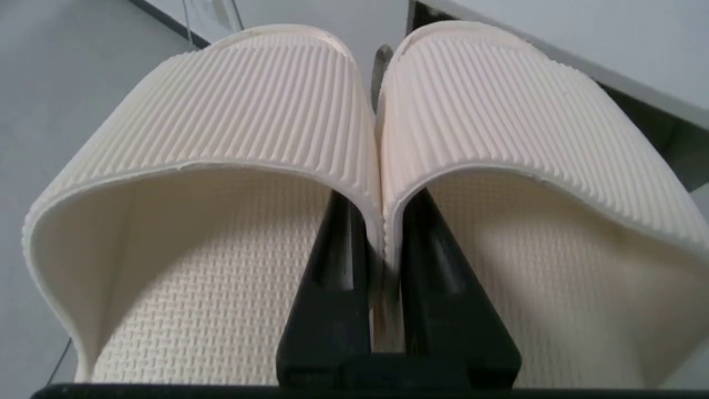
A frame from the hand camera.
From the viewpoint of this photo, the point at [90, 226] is 14 cm away.
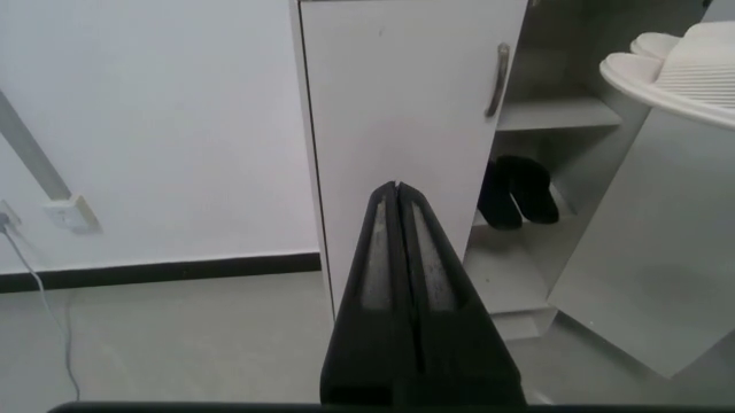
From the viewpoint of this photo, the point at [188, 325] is 103 cm away.
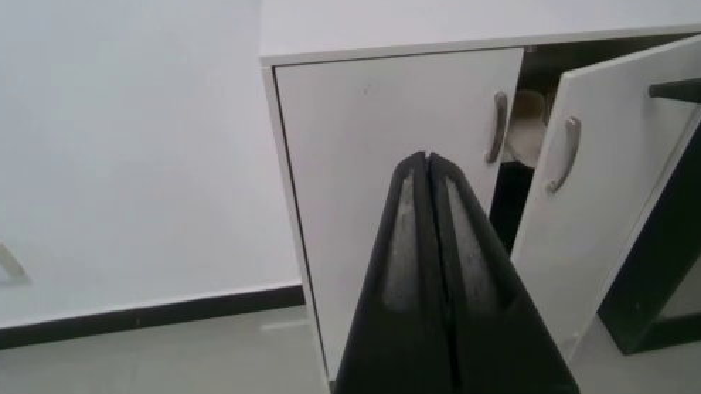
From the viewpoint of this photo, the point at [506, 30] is 46 cm away.
